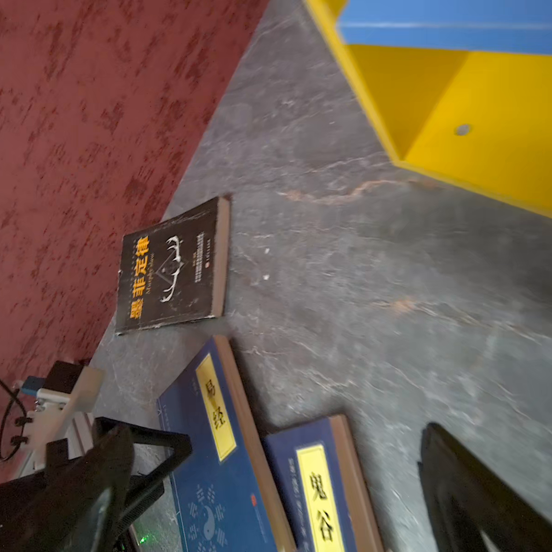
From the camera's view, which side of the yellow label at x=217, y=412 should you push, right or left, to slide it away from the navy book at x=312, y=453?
Right
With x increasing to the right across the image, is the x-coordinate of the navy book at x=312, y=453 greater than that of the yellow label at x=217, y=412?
Yes
